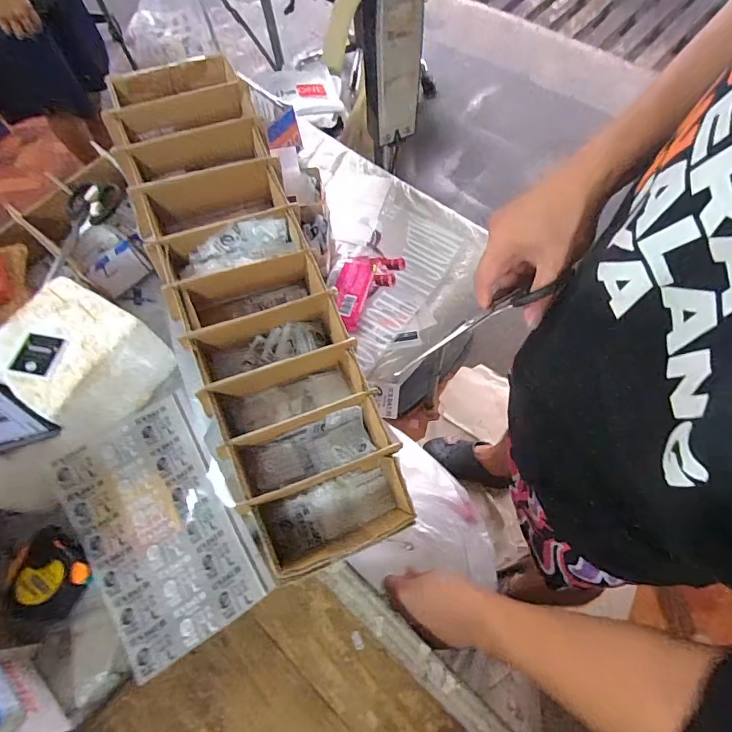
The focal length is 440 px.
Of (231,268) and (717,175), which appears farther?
(231,268)

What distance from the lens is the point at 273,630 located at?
465mm

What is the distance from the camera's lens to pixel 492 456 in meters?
1.160

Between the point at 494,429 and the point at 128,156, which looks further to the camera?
the point at 494,429

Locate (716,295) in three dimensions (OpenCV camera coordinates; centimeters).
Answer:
(18.1, -3.6, 22.6)

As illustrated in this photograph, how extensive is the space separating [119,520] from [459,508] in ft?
2.209

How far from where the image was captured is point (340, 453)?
0.499 m

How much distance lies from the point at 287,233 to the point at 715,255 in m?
0.434

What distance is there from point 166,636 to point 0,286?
1.507ft

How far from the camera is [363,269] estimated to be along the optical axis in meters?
0.629

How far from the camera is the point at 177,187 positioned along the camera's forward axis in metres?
0.520

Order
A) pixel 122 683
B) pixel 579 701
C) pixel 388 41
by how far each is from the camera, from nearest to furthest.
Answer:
pixel 579 701
pixel 122 683
pixel 388 41

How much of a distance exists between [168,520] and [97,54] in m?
1.632

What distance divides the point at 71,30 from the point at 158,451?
59.71 inches

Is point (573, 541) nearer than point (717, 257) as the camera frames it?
No

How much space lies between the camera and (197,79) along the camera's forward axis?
591 millimetres

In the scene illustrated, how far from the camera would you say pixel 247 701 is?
44.4 centimetres

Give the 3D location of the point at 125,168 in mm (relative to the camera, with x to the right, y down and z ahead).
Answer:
(-292, -239, 531)

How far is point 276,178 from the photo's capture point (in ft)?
1.822

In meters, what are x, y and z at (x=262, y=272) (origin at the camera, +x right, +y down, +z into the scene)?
(-0.122, -0.111, 0.520)

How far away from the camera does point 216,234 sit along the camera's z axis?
51.5 centimetres

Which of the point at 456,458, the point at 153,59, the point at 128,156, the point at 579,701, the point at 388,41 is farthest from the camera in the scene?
the point at 153,59

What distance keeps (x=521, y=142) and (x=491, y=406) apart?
4.167 ft
